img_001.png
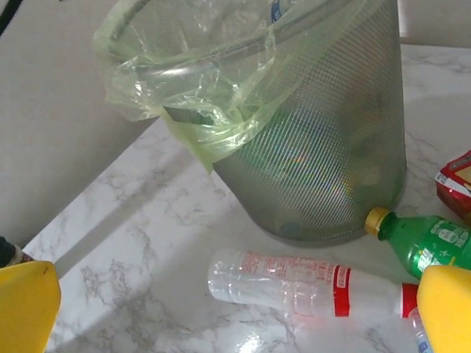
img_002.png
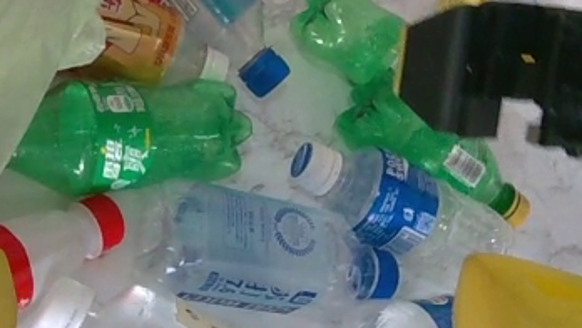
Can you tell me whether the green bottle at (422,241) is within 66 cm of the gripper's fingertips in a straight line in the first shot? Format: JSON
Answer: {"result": true}
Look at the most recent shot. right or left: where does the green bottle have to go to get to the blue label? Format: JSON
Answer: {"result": "right"}
